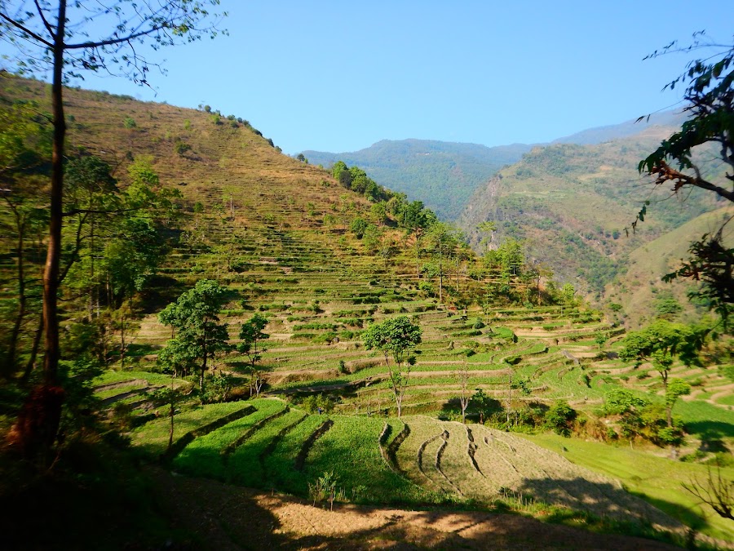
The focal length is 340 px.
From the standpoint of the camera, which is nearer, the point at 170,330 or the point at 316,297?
the point at 170,330

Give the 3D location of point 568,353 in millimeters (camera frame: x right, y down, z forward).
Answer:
(26408, 10285, 44812)

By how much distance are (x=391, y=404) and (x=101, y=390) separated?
846 inches

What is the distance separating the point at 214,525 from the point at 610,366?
49.8m

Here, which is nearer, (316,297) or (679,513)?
(679,513)

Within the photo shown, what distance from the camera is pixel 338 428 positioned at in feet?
71.2

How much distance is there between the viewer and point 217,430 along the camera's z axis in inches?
733

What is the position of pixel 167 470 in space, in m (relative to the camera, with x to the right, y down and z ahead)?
(-8.03, 7.85, 13.73)

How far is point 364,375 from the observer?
3503cm

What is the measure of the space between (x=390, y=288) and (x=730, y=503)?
53795 mm

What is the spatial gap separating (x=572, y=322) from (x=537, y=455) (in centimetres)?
4225

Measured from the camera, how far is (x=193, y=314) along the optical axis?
25.5 m

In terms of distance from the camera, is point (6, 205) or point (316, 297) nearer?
point (6, 205)

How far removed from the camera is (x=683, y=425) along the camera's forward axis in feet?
89.6

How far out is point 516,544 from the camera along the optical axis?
1069 centimetres

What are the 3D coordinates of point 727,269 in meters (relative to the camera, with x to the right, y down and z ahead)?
(5.17, -0.08, 4.89)

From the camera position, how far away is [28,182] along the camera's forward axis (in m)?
7.11

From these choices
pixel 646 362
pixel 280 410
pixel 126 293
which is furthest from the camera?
pixel 646 362

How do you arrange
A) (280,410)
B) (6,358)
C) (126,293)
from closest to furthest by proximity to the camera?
(6,358), (280,410), (126,293)

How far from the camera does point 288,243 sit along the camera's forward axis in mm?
67125

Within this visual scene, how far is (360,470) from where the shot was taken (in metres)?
17.2

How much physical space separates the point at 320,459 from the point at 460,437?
997 cm

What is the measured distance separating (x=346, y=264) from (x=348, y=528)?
178 feet
